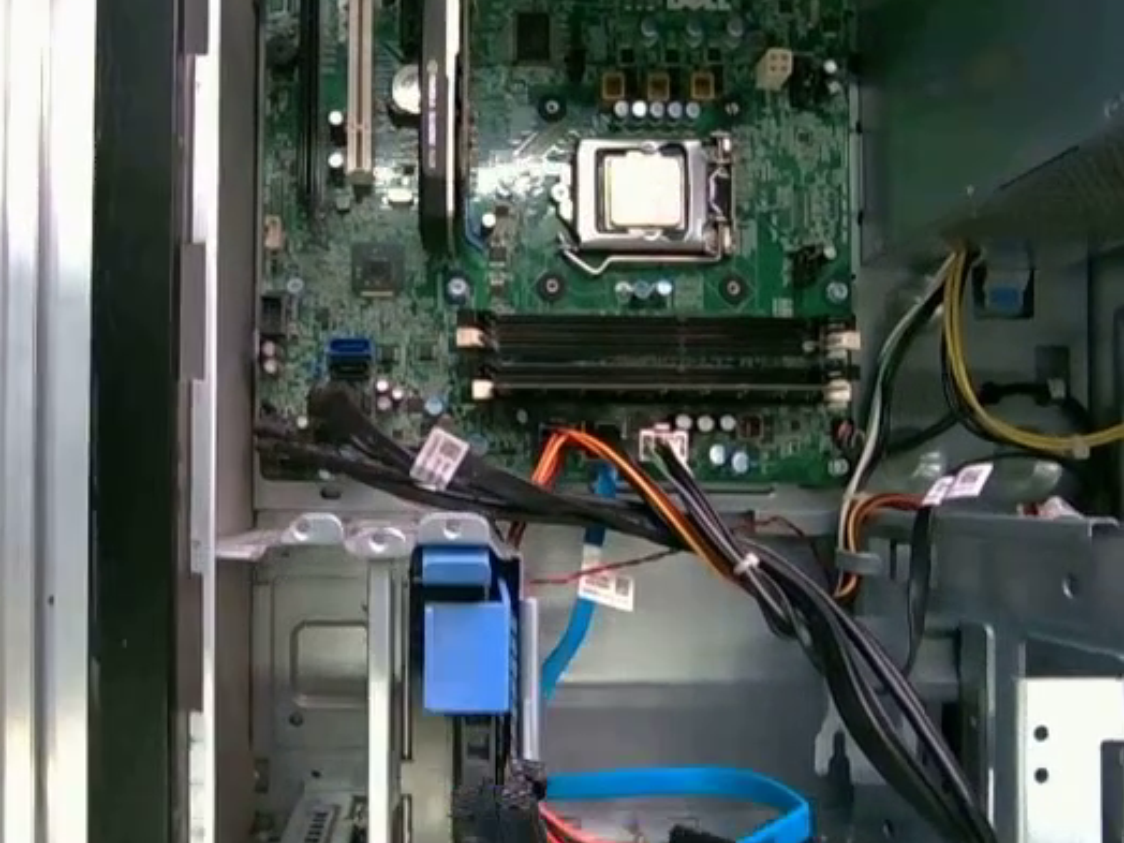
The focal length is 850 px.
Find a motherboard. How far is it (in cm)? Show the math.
Position in the image: (556, 181)
Edges: (262, 224), (852, 224)
Apparent size = 852 - 262 = 590 px
Actual size ≈ 24.3 cm
Depth = focal length × actual size / apparent size = 850 × 24.3 / 590 = 35.0 cm
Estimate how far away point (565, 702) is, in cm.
36.4
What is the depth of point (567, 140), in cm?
34.9
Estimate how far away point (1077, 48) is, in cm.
23.6
